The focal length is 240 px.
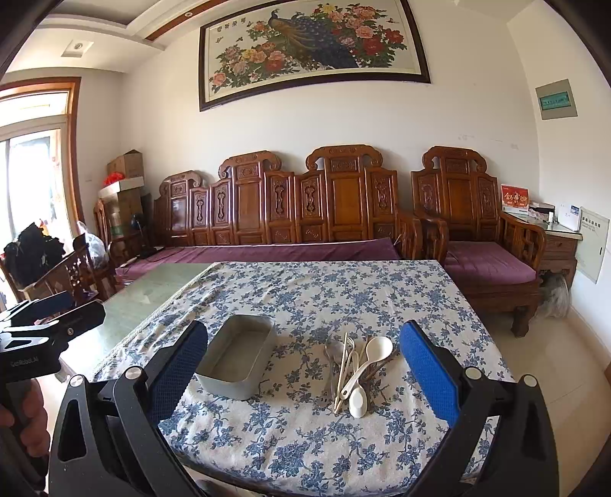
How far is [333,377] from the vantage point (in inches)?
16.02

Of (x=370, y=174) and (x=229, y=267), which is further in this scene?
(x=370, y=174)

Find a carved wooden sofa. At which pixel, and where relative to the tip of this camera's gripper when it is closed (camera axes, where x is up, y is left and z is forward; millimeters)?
[290,206], offset (391, 98, 1472)

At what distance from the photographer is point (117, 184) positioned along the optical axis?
1.516 metres

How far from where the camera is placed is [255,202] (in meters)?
1.658

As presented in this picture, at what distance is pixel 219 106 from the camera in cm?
152.4

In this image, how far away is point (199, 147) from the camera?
168.1 cm

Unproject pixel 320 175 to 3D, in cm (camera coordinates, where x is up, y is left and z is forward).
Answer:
(56.0, -11.4, 152.6)

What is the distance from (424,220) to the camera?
101.6 centimetres

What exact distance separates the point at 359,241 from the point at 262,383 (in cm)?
125.1

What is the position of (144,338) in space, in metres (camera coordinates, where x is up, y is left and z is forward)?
(-0.231, 0.458, 0.535)

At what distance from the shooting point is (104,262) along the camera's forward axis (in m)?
1.461

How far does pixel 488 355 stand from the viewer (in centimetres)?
36.4

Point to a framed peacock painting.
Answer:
(314,53)

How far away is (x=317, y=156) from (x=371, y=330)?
1293mm

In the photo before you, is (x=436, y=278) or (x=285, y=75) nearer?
(x=436, y=278)

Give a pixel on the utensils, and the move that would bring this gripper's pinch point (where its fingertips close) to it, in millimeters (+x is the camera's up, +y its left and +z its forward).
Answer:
(358,404), offset (-205, -89, 199)

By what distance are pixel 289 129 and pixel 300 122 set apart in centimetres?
9.6

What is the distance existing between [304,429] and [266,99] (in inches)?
73.54

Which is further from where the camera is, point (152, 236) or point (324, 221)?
point (152, 236)
